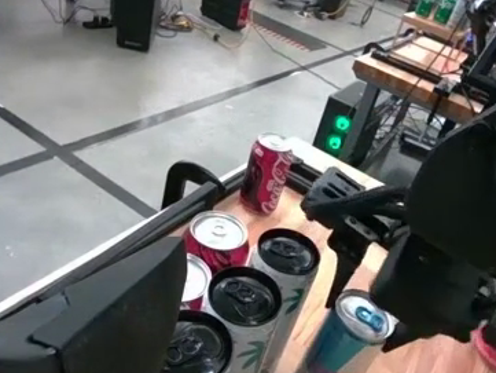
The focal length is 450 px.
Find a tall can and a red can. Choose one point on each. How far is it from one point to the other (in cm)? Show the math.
Tall can: pixel (356, 328), depth ≈ 34.6 cm
Red can: pixel (265, 178), depth ≈ 69.5 cm
Difference in the image plane ≈ 15.0 cm
Depth difference = 69.5 - 34.6 = 34.9 cm
Total distance = sqrt(difference in the image plane^2 + depth difference^2) = sqrt(15.0^2 + 34.9^2) = 38.0 cm
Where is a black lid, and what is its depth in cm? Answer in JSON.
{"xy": [201, 346], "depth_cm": 27.5}
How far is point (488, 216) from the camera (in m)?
0.207
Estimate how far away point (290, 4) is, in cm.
564.8
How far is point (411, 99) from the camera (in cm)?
174.8
